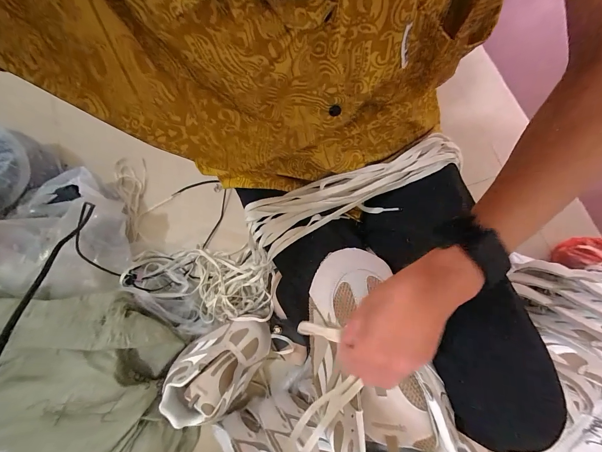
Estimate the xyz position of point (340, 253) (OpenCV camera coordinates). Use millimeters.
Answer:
(47, 33, 332)

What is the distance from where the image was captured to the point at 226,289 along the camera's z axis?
0.646m

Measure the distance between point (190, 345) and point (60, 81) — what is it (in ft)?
1.972

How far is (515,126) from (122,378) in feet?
3.654

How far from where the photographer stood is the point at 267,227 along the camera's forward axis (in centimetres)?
36.9

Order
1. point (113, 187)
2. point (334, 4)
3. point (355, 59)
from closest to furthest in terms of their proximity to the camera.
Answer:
point (334, 4) → point (355, 59) → point (113, 187)

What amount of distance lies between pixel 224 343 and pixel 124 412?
217mm

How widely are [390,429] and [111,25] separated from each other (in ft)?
1.284

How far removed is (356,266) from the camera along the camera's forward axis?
1.077 ft

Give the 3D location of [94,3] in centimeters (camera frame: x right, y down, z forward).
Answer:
(-11.2, -12.1, 15.0)

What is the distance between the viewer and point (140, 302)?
61.1cm

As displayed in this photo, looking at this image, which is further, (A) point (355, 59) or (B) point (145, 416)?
(B) point (145, 416)

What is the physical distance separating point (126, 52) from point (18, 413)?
677 millimetres

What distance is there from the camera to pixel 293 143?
1.016ft

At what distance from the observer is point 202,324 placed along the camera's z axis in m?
0.657

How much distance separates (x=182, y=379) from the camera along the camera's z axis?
546 millimetres

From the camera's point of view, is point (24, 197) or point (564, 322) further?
point (24, 197)

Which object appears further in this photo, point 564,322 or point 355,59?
point 564,322

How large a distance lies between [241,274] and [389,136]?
1.557ft

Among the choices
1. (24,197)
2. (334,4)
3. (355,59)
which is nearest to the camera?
(334,4)

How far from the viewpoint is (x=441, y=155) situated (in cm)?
35.5

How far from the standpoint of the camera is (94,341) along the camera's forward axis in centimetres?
56.9

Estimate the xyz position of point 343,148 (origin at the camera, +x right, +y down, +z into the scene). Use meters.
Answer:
(0.051, -0.093, 0.330)
